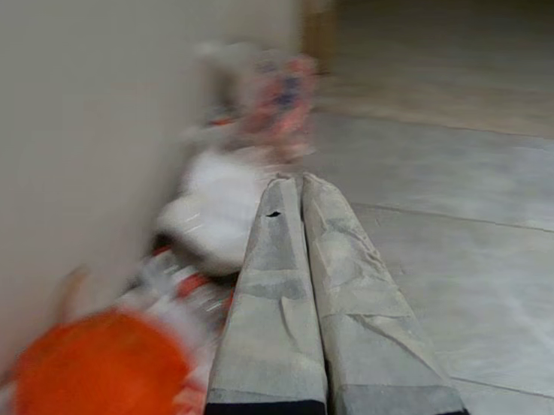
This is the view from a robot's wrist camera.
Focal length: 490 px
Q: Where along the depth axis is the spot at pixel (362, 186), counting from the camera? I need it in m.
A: 1.226 meters
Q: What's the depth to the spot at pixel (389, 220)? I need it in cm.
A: 113.9 centimeters
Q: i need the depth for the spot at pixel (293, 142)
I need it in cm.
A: 123.8 centimeters
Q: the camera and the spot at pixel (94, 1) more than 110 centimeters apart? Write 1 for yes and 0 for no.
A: 0
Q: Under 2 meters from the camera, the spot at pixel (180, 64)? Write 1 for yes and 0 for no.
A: 1
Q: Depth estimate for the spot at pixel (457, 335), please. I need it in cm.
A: 92.3 centimeters
